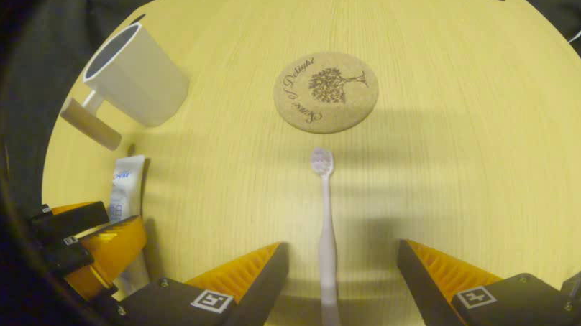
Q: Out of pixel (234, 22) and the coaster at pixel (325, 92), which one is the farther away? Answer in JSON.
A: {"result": "pixel (234, 22)"}
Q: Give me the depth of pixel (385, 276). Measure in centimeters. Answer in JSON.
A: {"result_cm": 14.7}
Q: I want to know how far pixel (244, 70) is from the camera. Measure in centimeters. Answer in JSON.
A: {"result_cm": 24.0}
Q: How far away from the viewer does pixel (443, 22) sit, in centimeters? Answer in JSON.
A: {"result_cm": 21.1}
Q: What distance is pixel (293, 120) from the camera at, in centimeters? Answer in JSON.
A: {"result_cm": 20.0}
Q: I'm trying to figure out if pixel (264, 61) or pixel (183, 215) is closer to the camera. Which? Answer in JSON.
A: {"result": "pixel (183, 215)"}
